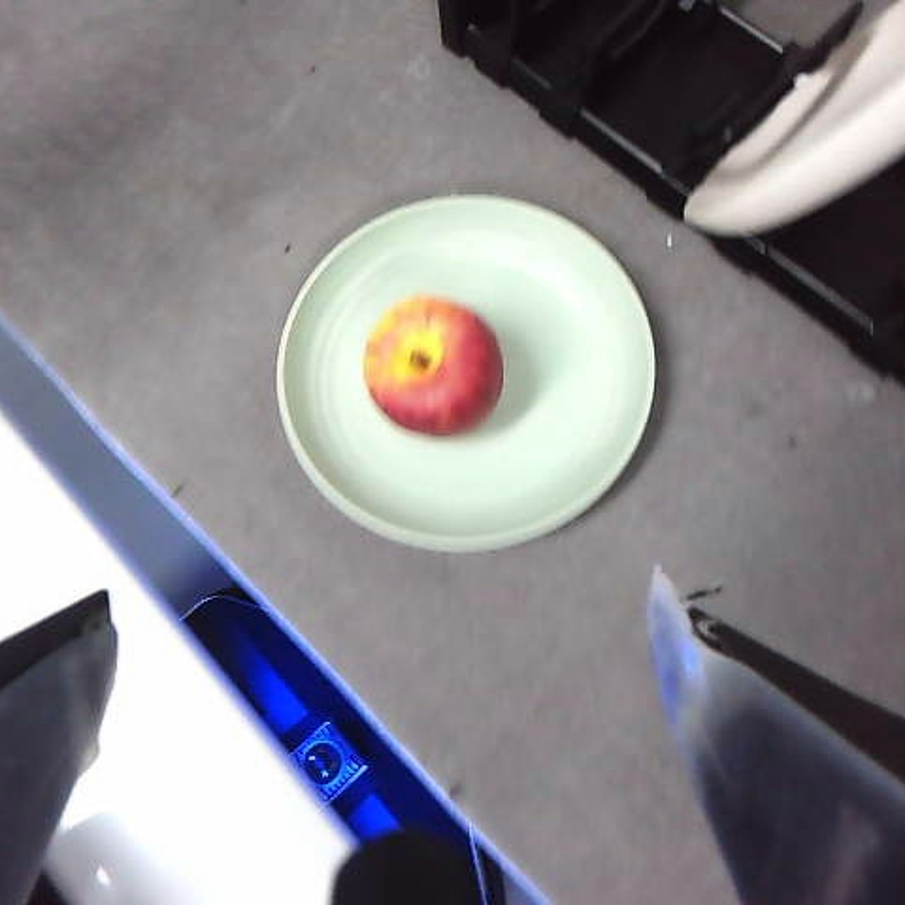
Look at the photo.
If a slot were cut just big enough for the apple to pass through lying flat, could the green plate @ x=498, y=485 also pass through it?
no
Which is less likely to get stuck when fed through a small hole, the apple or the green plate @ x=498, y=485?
the apple
